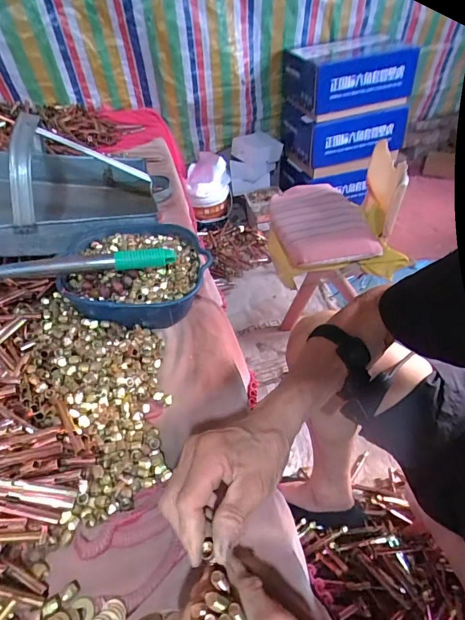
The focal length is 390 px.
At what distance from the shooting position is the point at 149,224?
2.347 feet

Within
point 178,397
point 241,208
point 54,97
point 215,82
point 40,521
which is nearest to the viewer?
point 40,521

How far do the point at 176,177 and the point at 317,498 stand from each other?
87.4 centimetres

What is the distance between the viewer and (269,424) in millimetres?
350

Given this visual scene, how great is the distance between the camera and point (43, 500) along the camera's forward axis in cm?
41.6

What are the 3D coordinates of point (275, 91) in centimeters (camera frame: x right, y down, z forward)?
(19.2, -97.3, 174.3)

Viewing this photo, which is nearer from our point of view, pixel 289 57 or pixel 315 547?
pixel 315 547

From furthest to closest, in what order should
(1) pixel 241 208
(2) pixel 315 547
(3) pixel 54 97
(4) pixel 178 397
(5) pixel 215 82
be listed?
(1) pixel 241 208, (5) pixel 215 82, (3) pixel 54 97, (2) pixel 315 547, (4) pixel 178 397

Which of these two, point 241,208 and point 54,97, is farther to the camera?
point 241,208

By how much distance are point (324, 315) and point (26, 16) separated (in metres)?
1.291

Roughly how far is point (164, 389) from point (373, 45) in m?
1.769

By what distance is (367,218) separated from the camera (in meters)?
1.141

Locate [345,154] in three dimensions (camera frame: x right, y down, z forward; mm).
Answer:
(460, -632, 1593)

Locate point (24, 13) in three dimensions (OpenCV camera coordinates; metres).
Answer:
(-0.612, -0.873, 1.154)

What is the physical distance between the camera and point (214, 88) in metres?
1.605

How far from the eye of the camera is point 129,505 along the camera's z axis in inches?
16.75

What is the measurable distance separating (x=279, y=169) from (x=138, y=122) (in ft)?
2.299

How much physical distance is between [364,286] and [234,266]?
1.595 ft

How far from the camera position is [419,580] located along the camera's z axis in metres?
0.678

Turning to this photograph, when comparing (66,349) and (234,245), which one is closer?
(66,349)

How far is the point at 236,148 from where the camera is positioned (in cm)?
171.3

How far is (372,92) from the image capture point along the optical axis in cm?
148.4

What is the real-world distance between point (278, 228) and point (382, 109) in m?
0.807
